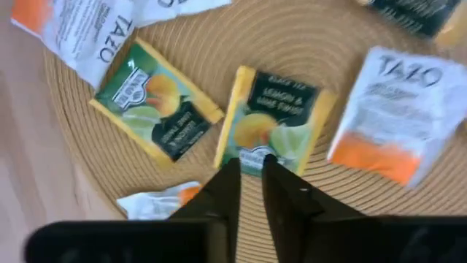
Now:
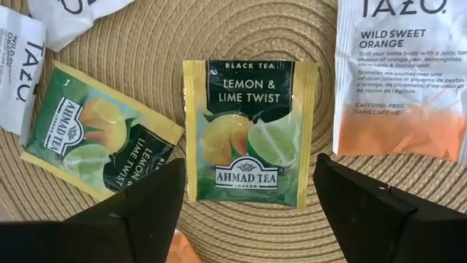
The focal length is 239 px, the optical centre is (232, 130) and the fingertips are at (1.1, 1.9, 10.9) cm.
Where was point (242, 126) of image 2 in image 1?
[269, 124]
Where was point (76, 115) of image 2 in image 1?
[144, 83]
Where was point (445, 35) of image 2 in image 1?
[430, 102]
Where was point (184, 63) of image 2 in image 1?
[240, 68]
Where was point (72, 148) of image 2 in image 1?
[133, 106]
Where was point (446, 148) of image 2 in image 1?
[401, 176]
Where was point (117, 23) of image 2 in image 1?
[193, 19]
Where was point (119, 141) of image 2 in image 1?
[171, 110]
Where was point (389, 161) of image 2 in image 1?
[360, 174]
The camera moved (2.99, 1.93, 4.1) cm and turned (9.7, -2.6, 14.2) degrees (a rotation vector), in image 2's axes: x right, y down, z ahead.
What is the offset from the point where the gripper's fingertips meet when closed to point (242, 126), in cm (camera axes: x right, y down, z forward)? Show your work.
In image 1: (269, 124)
Lens distortion: small
Without the rotation = (269, 124) rotated by (-9.7, 2.6, -14.2) degrees = (283, 154)
Disparity in x = 283 - 242 = 41 px
Pixels from centre = 283 - 232 = 51 px
Depth = (focal length * move right - pixels from centre * move ahead) / disparity = (239 * 2.99 - 51 * 4.1) / 41 = (714.61 - 209.1) / 41 = 505.51 / 41 = 12.3 cm
Right of the camera = (x - centre x) * depth / focal length = (242 - 232) * 12.3 / 239 = 0.5 cm
Down from the camera = (y - centre y) * depth / focal length = (126 - 130) * 12.3 / 239 = -0.2 cm
Offset = (right, down, depth) - fingertips = (0.5, -0.2, 12.3) - (1.1, 1.9, 10.9) = (-0.6, -2.1, 1.4) cm
Between the fingers? no
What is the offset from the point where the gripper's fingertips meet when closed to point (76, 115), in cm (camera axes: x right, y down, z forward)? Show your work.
In image 1: (144, 83)
Lens distortion: small
Without the rotation = (144, 83) rotated by (-9.7, 2.6, -14.2) degrees = (153, 145)
Disparity in x = 153 - 76 = 77 px
Pixels from centre = 153 - 232 = -79 px
Depth = (focal length * move right - pixels from centre * move ahead) / disparity = (239 * 2.99 - (-79) * 4.1) / 77 = (714.61 - (-323.9)) / 77 = 1038.51 / 77 = 13.5 cm
Right of the camera = (x - centre x) * depth / focal length = (76 - 232) * 13.5 / 239 = -8.8 cm
Down from the camera = (y - centre y) * depth / focal length = (115 - 130) * 13.5 / 239 = -0.8 cm
Offset = (right, down, depth) - fingertips = (-8.8, -0.8, 13.5) - (1.1, 1.9, 10.9) = (-9.9, -2.7, 2.6) cm
Between the fingers? no
